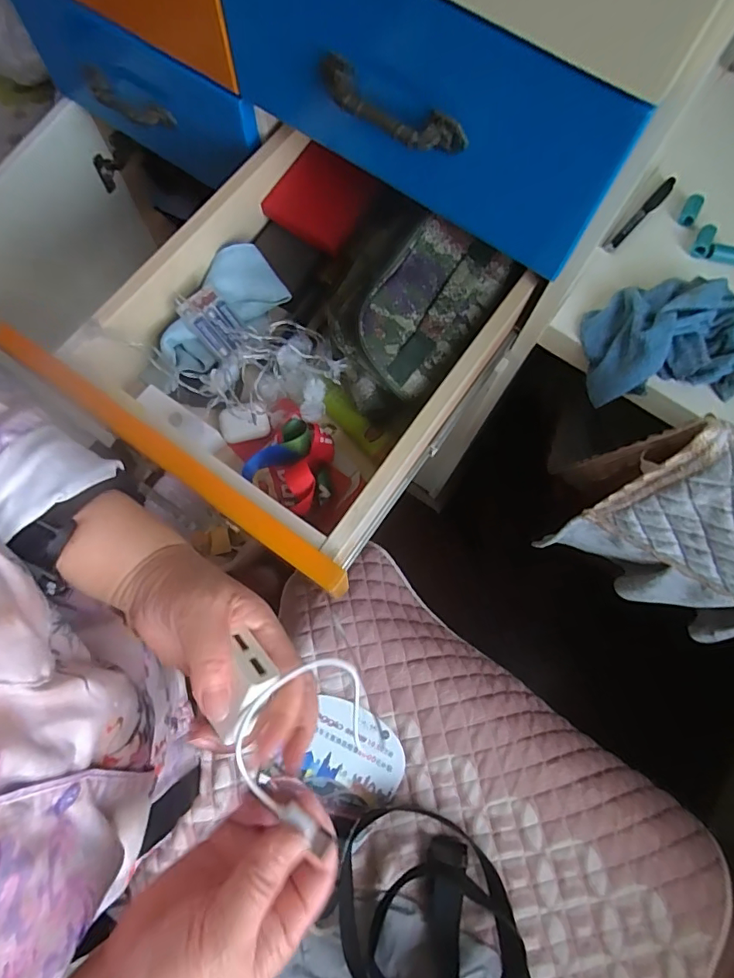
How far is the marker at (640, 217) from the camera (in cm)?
60.2
